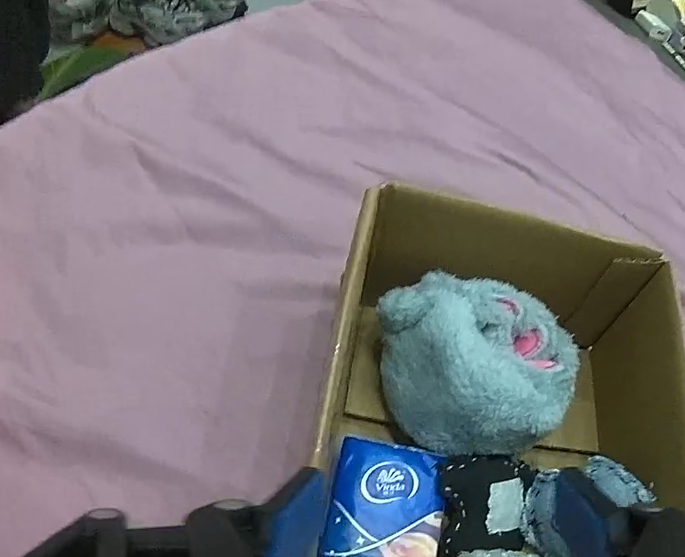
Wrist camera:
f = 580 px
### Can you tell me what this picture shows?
A gripper reaches over an open cardboard box holding a fluffy blue-grey plush item, a blue Vinda packet and some fabric pieces, all on a pink sheet.

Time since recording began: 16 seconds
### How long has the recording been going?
16 seconds

### Depth to pixel <404, 160>, please.
Around 40.7 centimetres.

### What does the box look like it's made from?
It looks like it is made of brown cardboard.

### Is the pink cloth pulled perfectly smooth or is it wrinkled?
It is wrinkled, with soft creases across it.

### Checking: how far is the cardboard box at pixel <643, 320> from my camera right now?
Around 26.7 centimetres.

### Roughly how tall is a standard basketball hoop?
The rim is about 3 metres, or 10 feet, above the floor.

